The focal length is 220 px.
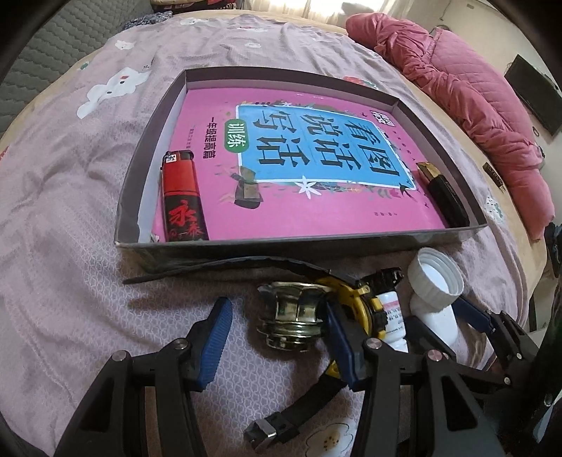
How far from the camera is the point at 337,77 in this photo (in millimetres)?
292

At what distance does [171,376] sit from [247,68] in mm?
281

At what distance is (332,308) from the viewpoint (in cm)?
10.2

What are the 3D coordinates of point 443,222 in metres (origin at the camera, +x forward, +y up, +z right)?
(0.167, 0.023, 0.163)

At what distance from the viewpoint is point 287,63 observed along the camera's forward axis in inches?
10.64

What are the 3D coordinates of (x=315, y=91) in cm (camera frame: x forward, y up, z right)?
(22.4, 19.8, 4.8)

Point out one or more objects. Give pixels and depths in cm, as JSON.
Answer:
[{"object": "metal cap", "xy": [292, 316], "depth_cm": 10.3}]

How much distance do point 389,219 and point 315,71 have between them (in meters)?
0.306

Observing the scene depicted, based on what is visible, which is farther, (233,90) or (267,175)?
(233,90)

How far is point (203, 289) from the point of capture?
0.113 metres

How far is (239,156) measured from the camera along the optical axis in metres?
0.151

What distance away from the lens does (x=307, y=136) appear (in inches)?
6.94

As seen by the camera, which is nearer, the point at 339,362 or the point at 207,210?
the point at 339,362

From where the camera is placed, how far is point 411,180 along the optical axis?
183 millimetres

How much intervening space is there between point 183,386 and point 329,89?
31.7 centimetres

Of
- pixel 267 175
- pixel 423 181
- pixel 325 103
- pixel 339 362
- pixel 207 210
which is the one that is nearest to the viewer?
pixel 339 362

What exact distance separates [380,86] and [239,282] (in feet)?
1.466

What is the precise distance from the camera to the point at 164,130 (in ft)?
0.461
